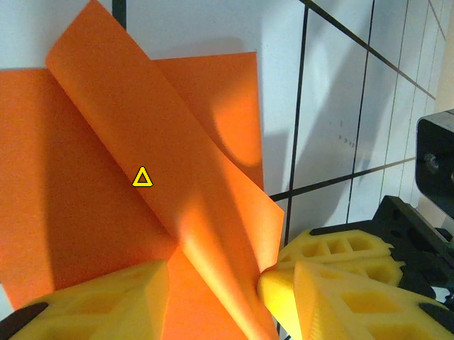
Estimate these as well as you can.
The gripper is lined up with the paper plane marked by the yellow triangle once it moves 3 cm to the left and 4 cm up.
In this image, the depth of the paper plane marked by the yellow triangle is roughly 8 cm.
